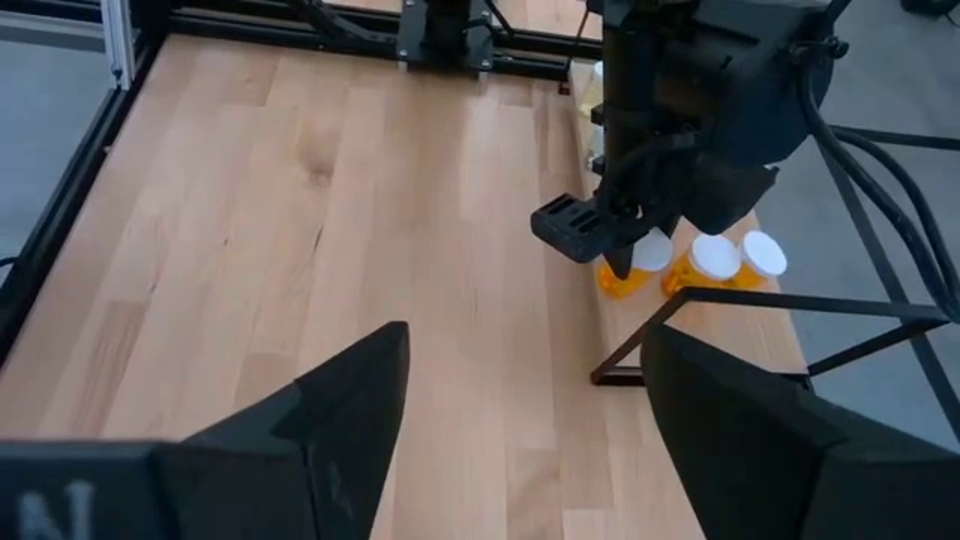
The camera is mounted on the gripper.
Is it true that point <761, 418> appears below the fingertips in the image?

yes

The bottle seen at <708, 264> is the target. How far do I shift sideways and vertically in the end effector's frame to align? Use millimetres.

187 right, 89 down

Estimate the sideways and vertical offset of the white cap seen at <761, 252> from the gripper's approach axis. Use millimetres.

241 right, 83 down

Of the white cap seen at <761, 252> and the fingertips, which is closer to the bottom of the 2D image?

the fingertips

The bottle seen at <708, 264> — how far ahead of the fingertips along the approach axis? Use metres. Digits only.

0.296

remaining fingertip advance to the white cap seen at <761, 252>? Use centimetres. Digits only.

31.1

